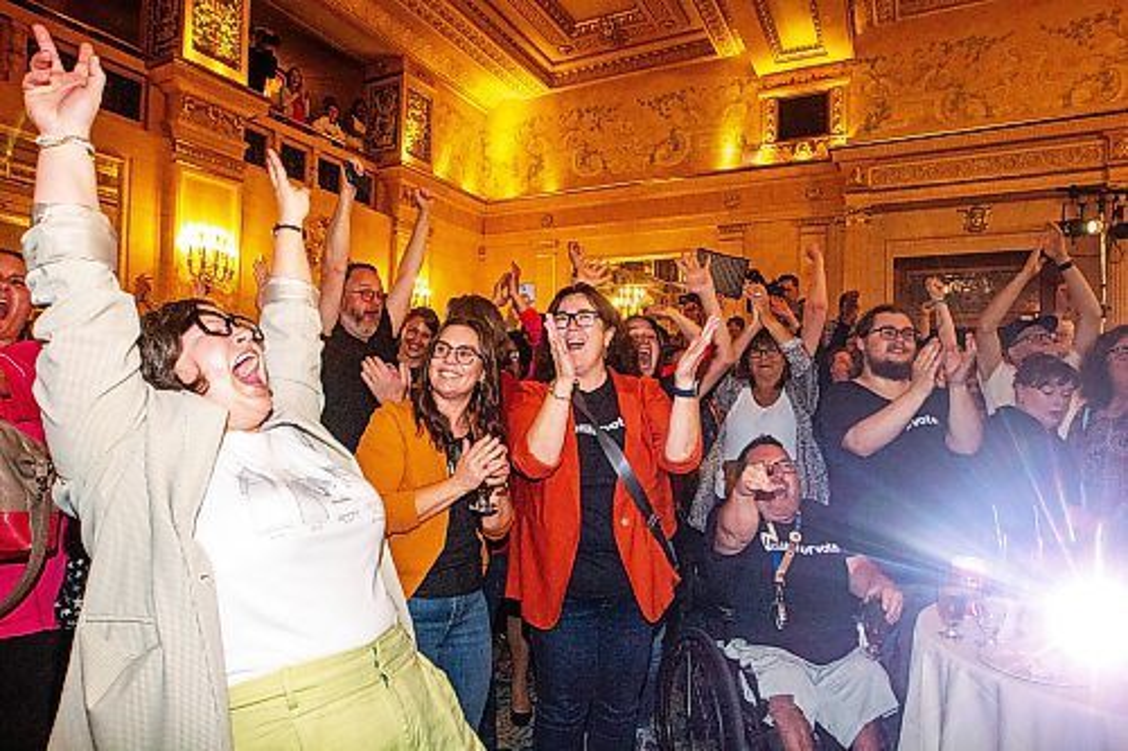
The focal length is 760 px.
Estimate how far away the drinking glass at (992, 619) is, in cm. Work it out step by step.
Opposite edges: (990, 597), (990, 646)
Physical size ≈ 13.6 cm
Apparent size = 646 − 597 = 49 px
Distance = focal length × physical size / apparent size = 760 × 13.6 / 49 = 210.9 cm
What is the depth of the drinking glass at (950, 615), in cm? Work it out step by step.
Opposite edges: (955, 586), (946, 638)
Physical size ≈ 15.4 cm
Apparent size = √((955 − 946)² + (638 − 586)²) = 53 px
Distance = focal length × physical size / apparent size = 760 × 15.4 / 53 = 220.8 cm
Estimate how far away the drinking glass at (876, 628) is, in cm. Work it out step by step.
Opposite edges: (870, 599), (881, 655)
Physical size ≈ 21.5 cm
Apparent size = √((881 − 870)² + (655 − 599)²) = 57 px
Distance = focal length × physical size / apparent size = 760 × 21.5 / 57 = 286.7 cm
